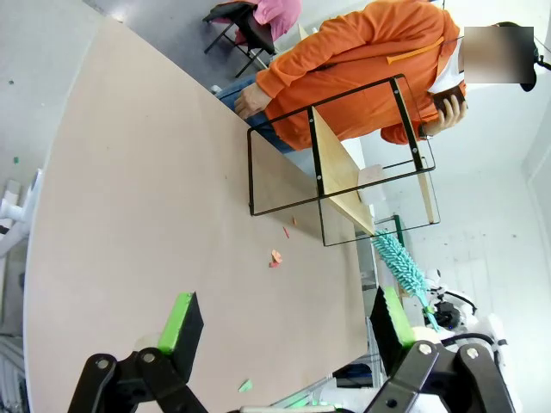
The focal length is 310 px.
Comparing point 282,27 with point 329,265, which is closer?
point 329,265

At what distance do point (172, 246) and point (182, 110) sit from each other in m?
0.239

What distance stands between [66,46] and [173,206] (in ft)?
4.324

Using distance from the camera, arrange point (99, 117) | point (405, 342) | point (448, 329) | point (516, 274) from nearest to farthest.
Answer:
point (405, 342)
point (99, 117)
point (448, 329)
point (516, 274)

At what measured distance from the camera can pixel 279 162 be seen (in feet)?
2.592

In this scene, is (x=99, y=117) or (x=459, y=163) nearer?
(x=99, y=117)

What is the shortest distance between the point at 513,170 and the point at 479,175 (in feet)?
1.595

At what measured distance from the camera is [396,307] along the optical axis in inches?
4.79

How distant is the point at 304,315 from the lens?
0.723 metres

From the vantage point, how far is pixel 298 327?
26.98 inches

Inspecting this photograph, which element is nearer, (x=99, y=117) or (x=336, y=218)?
(x=99, y=117)

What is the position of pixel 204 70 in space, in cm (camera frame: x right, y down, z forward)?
(-58.0, -113.9, 210.5)

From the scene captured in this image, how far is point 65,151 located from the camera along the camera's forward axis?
0.286 meters

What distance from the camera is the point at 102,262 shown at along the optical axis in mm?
307

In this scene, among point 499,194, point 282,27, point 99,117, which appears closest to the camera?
point 99,117

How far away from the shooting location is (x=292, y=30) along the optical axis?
239.5 cm

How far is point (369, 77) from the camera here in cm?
67.5

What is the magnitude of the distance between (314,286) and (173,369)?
752 millimetres

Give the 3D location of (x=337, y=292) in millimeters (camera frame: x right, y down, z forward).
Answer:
(180, 232, 975)

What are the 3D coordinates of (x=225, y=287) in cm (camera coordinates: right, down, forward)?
(-9.1, 10.9, 49.4)

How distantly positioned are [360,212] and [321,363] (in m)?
0.408

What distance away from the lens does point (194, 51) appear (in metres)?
2.029

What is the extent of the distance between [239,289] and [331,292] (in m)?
0.466
